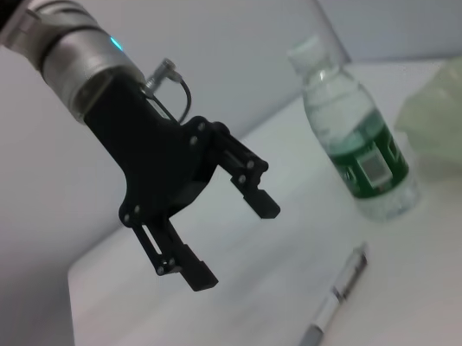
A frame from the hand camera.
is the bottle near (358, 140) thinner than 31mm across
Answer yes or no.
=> No
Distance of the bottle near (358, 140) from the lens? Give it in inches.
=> Depth: 17.4in.
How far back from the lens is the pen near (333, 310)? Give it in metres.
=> The depth is 0.404m.
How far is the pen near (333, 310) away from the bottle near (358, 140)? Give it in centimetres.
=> Somewhere around 13.9cm.
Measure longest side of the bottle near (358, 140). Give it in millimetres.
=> About 176mm, I think.
